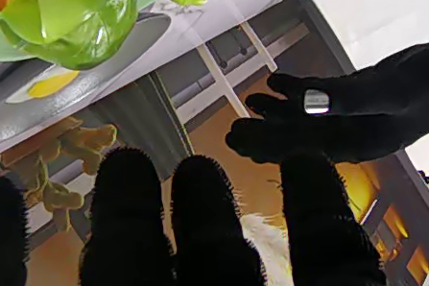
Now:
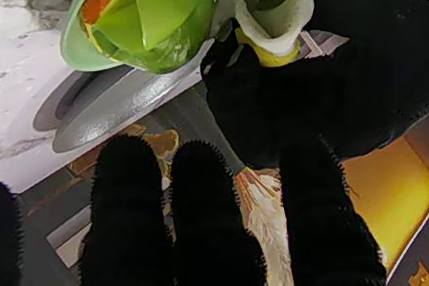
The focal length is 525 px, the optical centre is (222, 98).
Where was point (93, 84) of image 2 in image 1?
[13, 76]
